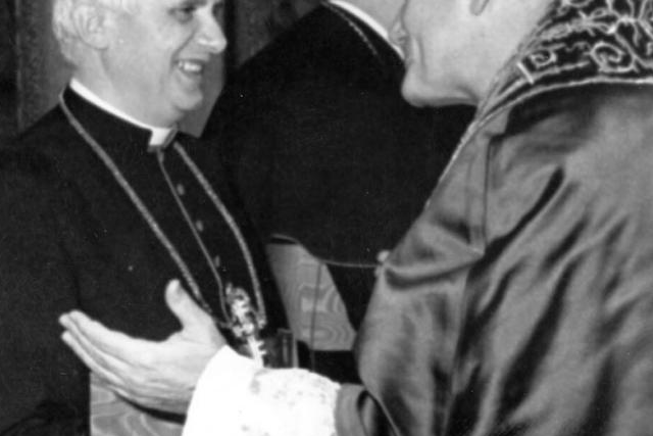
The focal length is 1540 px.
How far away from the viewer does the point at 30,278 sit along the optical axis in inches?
101

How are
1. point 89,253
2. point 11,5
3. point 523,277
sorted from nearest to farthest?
point 523,277
point 89,253
point 11,5

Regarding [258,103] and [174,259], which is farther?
[258,103]

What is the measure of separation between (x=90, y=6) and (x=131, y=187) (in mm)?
339

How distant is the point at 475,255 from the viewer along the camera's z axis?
2.20 m

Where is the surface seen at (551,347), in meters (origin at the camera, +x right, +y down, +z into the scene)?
(0.32, 0.18, 2.19)

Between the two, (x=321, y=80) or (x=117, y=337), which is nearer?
(x=117, y=337)

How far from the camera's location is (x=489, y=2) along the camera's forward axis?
2.45 meters

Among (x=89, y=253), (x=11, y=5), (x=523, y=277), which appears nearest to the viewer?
(x=523, y=277)

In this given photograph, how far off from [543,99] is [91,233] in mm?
887

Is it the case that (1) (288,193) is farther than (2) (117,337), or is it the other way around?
(1) (288,193)

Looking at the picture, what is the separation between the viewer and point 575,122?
223 cm

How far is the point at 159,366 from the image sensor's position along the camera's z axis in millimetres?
2338

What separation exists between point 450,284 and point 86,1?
982 millimetres

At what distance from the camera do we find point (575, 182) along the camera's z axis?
7.16ft

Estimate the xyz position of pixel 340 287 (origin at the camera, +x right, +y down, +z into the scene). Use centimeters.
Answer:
(3, 17, 383)

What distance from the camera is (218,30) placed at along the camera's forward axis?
2.95 m

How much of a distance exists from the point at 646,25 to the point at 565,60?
15 centimetres

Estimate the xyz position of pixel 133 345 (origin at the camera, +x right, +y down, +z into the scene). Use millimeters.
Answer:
(-297, 196, 2353)

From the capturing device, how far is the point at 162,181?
2903 mm

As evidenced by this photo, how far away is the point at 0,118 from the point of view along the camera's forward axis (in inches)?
145

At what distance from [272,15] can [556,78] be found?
280 cm

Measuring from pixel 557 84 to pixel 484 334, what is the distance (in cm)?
39
